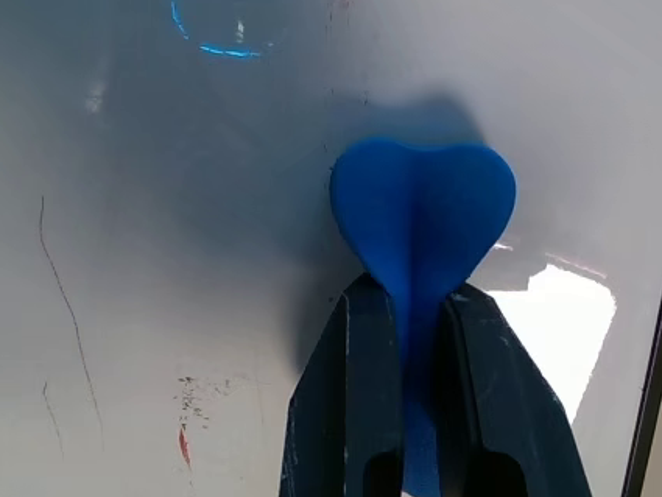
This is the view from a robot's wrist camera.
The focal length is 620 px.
Operator: Camera-wise, the spot at (x=105, y=217) or the spot at (x=397, y=373), which is closer?
Robot: The spot at (x=397, y=373)
Operator: Which lies at a shorter distance from the camera: the spot at (x=343, y=482) or the spot at (x=369, y=50)?
Robot: The spot at (x=343, y=482)
Operator: How much is the distance from the spot at (x=36, y=35) to the spot at (x=312, y=284)?
Robot: 0.071 meters
Operator: Between the spot at (x=36, y=35) and the spot at (x=312, y=284), which is nearer the lens?
Robot: The spot at (x=36, y=35)
Operator: What depth does the camera see the spot at (x=505, y=25) at?
Robot: 0.118 meters
Operator: How far is it from the spot at (x=369, y=50) over to the spot at (x=505, y=25)?
Robot: 0.027 meters
Operator: The spot at (x=343, y=482) is how far from the spot at (x=105, y=217)?
Robot: 0.078 meters
